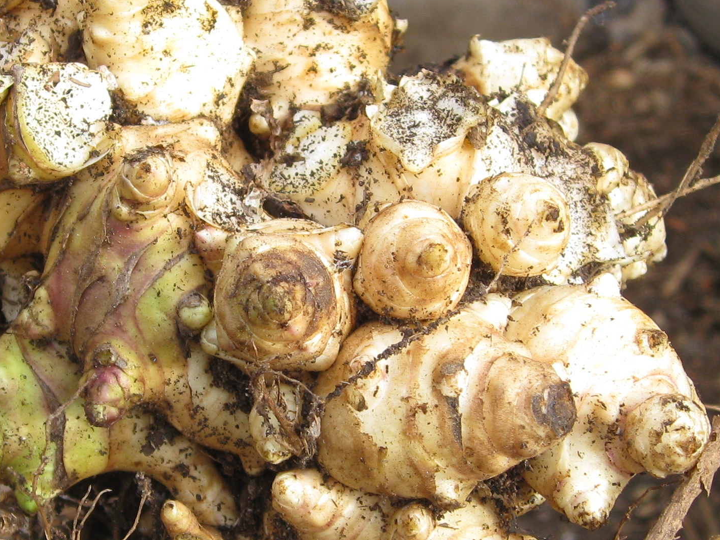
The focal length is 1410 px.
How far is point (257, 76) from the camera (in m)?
0.367
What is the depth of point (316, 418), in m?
0.321
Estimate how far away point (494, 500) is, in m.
0.330
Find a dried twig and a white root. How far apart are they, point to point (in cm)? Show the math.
Dried twig: pixel (664, 533), depth ≈ 31.4 cm
White root: pixel (423, 402), depth ≈ 30.6 cm
Gap across the image ≈ 6.2 cm
Depth gap = 31.4 - 30.6 = 0.8 cm
Distance = sqrt(gap across the image^2 + depth gap^2) = sqrt(6.2^2 + 0.8^2) = 6.3 cm
